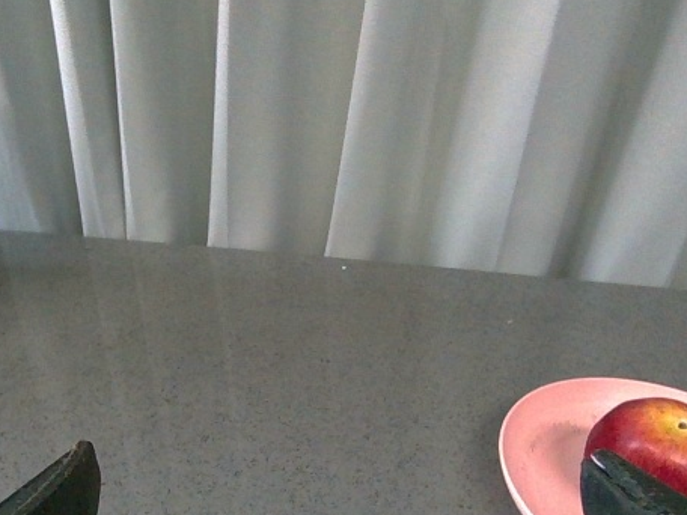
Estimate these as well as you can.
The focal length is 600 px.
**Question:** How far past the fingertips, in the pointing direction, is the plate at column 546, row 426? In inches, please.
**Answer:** The plate at column 546, row 426 is 11.3 in ahead.

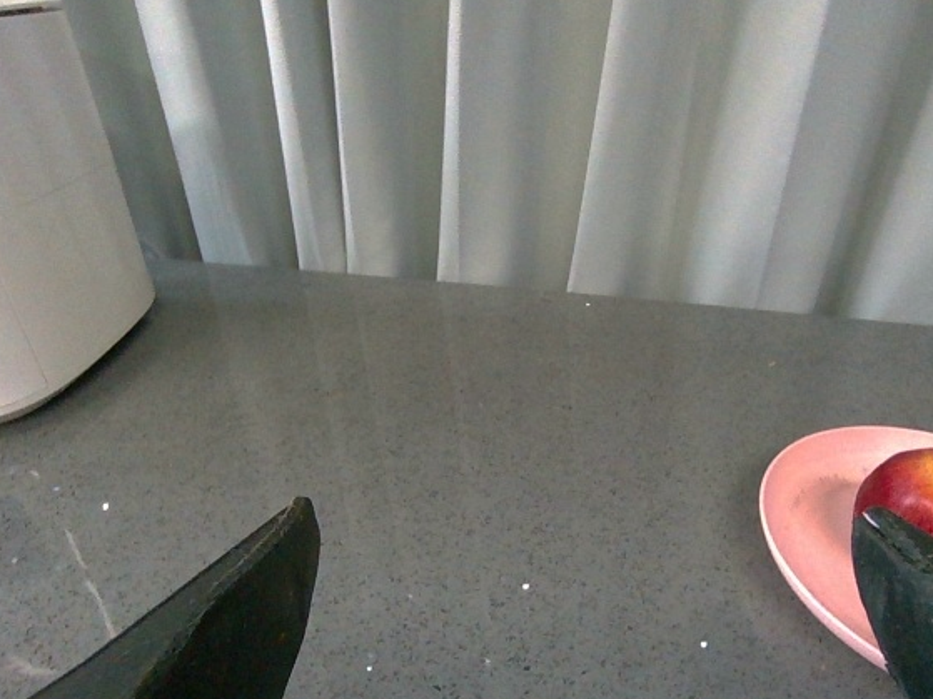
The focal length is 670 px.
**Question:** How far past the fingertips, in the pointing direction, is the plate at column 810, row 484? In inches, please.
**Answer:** The plate at column 810, row 484 is 11.3 in ahead.

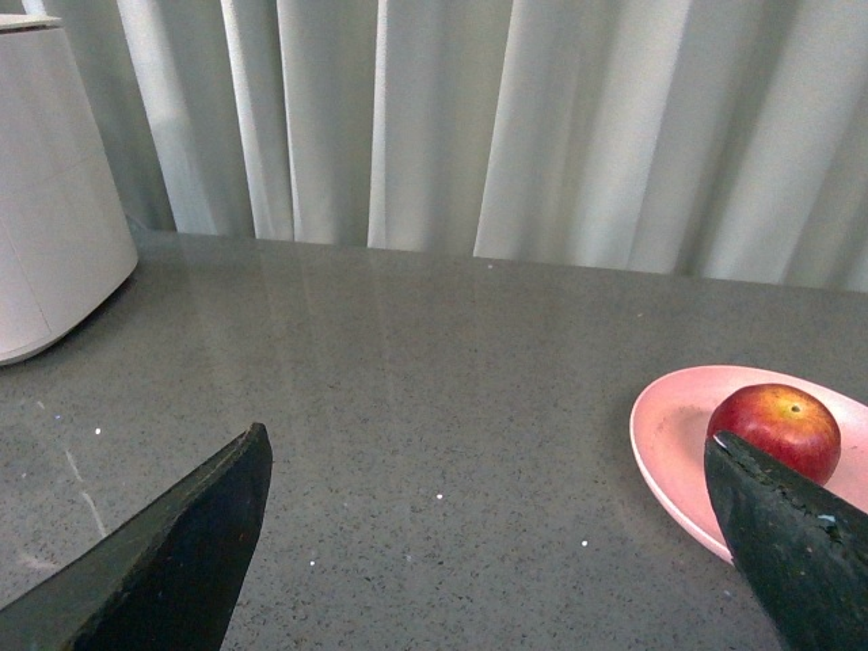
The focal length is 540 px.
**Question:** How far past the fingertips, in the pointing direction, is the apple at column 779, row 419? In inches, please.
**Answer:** The apple at column 779, row 419 is 8.0 in ahead.

